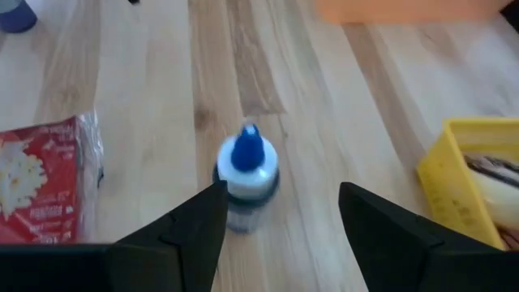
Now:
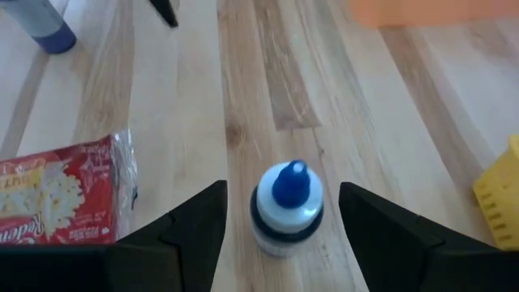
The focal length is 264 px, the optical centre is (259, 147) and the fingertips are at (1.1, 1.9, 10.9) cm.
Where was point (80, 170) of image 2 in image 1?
[42, 150]
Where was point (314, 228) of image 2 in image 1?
[272, 192]
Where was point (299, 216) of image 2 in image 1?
[255, 178]
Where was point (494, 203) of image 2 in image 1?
[431, 179]
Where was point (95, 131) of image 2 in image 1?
[58, 112]
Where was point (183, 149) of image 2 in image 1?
[151, 134]
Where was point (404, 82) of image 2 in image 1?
[362, 74]
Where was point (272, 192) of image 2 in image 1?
[230, 158]
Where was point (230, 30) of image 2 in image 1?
[201, 20]
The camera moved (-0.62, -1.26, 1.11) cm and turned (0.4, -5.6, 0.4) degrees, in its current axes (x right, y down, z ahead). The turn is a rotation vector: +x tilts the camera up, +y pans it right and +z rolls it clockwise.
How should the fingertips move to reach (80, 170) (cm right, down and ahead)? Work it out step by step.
In image 1: (42, 150)
Lens distortion: small
Corrected for the turn = (42, 150) rotated by (-0.4, 5.6, -0.4) degrees = (82, 153)
Disparity in y = 153 − 170 = -17 px
Pixels from centre = 153 − 147 = 6 px
Depth = (focal length × move down − pixels from centre × move ahead) ÷ disparity = (264 × (-1.26) − 6 × 1.11) ÷ (-17) = (-332.64 − 6.66) ÷ (-17) = -339.3 ÷ (-17) = 20.0 cm
Right of the camera = (x − centre x) × depth ÷ focal length = (80 − 259) × 20.0 ÷ 264 = -13.6 cm
Down from the camera = (y − centre y) × depth ÷ focal length = (170 − 147) × 20.0 ÷ 264 = 1.7 cm
From the fingertips = (right, down, depth) − fingertips = (-13.6, 1.7, 20.0) − (1.1, 1.9, 10.9) = (-14.7, -0.2, 9.1) cm
Between the fingers? no
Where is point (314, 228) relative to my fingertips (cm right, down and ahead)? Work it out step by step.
In image 1: (272, 192)
Lens distortion: small
Corrected for the turn = (272, 192) rotated by (-0.4, 5.6, -0.4) degrees = (298, 194)
Disparity in y = 194 − 228 = -34 px
Pixels from centre = 194 − 147 = 47 px
Depth = (focal length × move down − pixels from centre × move ahead) ÷ disparity = (264 × (-1.26) − 47 × 1.11) ÷ (-34) = (-332.64 − 52.17) ÷ (-34) = -384.81 ÷ (-34) = 11.3 cm
Right of the camera = (x − centre x) × depth ÷ focal length = (314 − 259) × 11.3 ÷ 264 = 2.4 cm
Down from the camera = (y − centre y) × depth ÷ focal length = (228 − 147) × 11.3 ÷ 264 = 3.5 cm
From the fingertips = (right, down, depth) − fingertips = (2.4, 3.5, 11.3) − (1.1, 1.9, 10.9) = (1.3, 1.6, 0.4) cm
Between the fingers? maybe
